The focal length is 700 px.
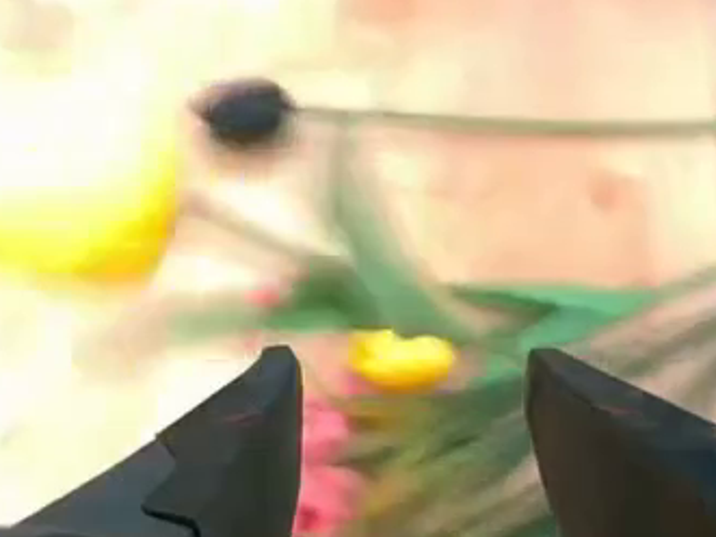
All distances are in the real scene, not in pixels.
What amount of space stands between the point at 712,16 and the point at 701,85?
5.9 centimetres

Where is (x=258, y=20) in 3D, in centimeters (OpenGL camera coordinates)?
(-5.6, 14.1, -39.7)

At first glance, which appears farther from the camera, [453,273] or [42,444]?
[453,273]

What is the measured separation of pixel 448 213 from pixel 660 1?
215mm

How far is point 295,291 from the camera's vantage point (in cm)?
33.4

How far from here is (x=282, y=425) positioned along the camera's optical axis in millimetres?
85

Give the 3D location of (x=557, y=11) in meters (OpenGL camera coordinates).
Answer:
(0.121, 0.156, -0.426)

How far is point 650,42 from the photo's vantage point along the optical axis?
42.5 centimetres

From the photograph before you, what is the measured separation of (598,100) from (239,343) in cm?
24.5

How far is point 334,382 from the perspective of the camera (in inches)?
12.53

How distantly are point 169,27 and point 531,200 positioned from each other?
220mm

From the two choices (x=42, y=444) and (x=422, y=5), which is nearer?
(x=42, y=444)

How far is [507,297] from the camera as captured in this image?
13.56 inches

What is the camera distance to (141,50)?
1.249 ft

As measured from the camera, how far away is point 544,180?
37.5 cm

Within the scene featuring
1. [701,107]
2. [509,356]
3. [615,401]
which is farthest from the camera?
[701,107]

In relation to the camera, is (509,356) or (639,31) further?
(639,31)

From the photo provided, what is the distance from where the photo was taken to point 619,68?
0.413 meters

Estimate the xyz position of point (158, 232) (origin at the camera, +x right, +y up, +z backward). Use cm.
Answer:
(-9.6, 1.7, -33.6)

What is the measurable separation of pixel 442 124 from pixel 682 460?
0.327 m

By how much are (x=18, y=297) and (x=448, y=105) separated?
0.240 meters

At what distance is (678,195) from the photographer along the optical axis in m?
0.381

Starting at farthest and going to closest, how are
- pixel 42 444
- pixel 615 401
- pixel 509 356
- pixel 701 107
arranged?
pixel 701 107
pixel 509 356
pixel 42 444
pixel 615 401
